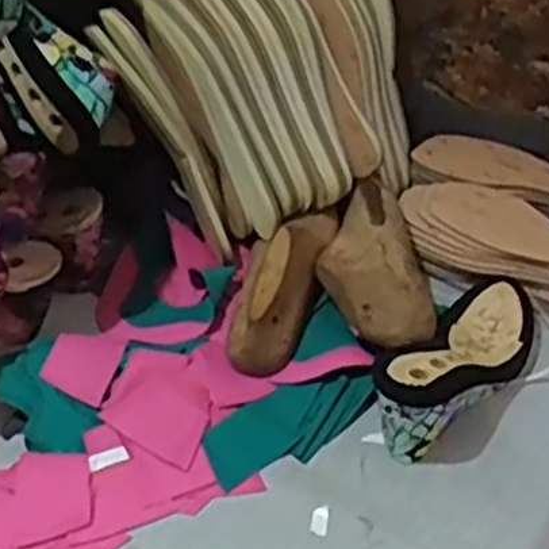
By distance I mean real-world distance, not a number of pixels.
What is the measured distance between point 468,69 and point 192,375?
1.380ft

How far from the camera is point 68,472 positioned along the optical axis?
700 mm

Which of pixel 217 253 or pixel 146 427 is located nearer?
pixel 146 427

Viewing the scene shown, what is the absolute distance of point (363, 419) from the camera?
749mm

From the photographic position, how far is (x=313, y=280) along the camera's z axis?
2.664 ft

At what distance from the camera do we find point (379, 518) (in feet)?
2.232

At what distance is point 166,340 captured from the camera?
0.825 m

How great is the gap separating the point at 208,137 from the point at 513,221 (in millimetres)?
288

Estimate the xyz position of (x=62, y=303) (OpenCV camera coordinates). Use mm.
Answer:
(-192, 28, 864)

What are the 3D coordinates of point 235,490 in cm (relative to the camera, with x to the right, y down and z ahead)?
(-3.0, 16.6, 70.8)

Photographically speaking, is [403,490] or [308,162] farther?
[308,162]

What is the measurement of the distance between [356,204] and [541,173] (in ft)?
0.622

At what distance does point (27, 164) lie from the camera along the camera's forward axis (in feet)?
2.529

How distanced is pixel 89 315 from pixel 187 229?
120mm

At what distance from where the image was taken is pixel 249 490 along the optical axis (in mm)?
707

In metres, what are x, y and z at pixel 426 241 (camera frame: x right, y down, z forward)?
(0.143, -0.031, 0.874)

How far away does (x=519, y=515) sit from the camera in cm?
68.1

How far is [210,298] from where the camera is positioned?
82.3 cm

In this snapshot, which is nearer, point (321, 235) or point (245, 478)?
point (245, 478)

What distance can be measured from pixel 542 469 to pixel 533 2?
423 mm

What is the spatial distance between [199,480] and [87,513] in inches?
3.40
